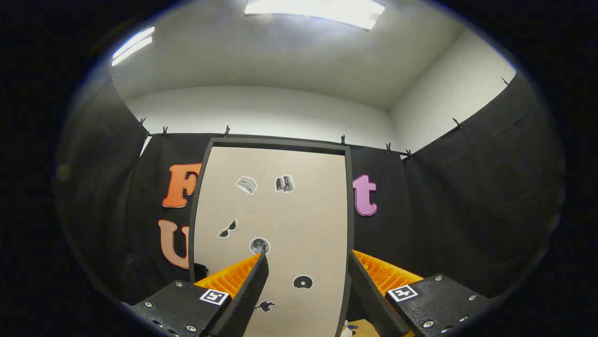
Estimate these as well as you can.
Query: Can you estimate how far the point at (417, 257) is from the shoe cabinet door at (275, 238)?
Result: 90.5 cm
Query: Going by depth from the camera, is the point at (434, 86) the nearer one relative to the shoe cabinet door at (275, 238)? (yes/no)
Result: no
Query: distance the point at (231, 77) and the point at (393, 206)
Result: 216.0 cm
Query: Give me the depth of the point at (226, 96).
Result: 162.4 cm
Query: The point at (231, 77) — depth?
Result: 164.3 cm
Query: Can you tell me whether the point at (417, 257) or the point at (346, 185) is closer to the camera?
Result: the point at (346, 185)
